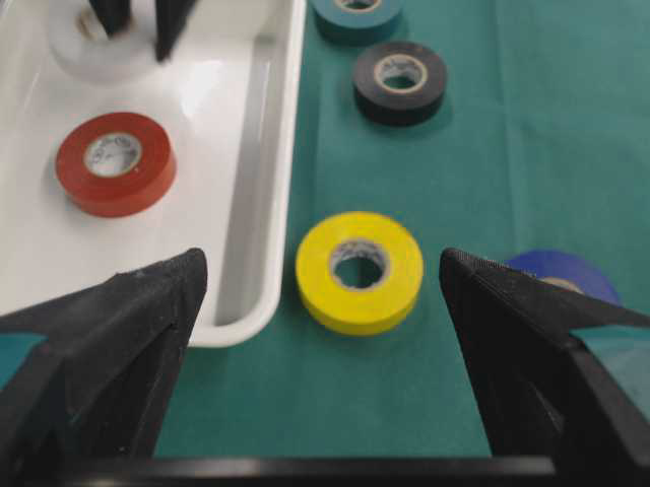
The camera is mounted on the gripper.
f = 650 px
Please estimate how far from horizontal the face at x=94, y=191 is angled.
9 degrees
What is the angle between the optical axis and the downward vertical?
31 degrees
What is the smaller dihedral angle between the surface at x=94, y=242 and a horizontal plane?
0 degrees
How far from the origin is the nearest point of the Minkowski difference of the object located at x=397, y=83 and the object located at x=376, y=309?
0.087 m
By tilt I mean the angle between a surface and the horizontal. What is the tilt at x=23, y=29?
72 degrees
